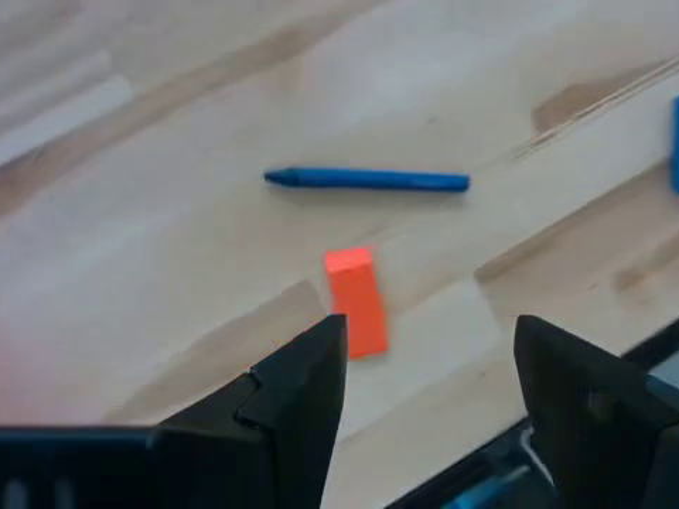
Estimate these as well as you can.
Moving your eyes upward from the bottom of the picture, which do you hit first: the dark blue pen @ [292, 177] or the orange eraser @ [348, 263]? the orange eraser
With y growing downward, would a filter keeping objects whose y is greater than the y of the dark blue pen @ [292, 177] keep the orange eraser @ [348, 263]? yes
